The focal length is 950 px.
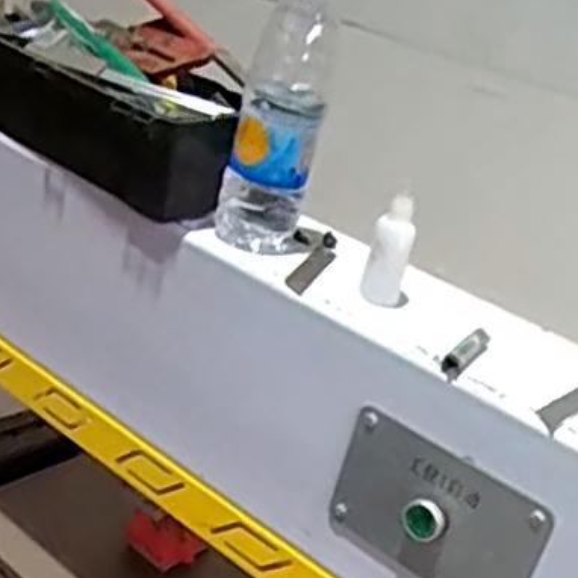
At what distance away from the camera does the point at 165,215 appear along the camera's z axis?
0.779 metres

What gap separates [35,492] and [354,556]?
1.707ft

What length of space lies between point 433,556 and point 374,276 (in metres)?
0.204

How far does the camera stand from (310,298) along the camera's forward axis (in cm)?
68.5

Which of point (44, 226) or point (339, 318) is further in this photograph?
point (44, 226)

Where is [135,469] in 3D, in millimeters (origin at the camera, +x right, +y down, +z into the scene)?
(-137, 161, 830)

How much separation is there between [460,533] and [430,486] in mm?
37

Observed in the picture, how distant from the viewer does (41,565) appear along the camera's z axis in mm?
996

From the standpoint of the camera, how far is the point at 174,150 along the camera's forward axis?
744 mm

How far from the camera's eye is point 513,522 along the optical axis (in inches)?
24.05

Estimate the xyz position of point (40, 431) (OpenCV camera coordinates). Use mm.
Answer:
(-318, 182, 1183)

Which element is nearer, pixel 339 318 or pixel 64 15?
pixel 339 318

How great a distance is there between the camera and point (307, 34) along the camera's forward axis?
0.718 meters

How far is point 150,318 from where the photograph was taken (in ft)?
2.691

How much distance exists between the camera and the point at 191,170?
757mm

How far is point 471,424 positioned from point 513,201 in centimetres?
159.8

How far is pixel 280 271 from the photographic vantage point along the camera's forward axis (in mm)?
719

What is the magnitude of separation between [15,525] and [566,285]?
1.386 meters

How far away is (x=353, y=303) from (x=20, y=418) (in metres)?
0.638

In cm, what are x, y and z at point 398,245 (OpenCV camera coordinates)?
(7.7, -3.0, 69.2)
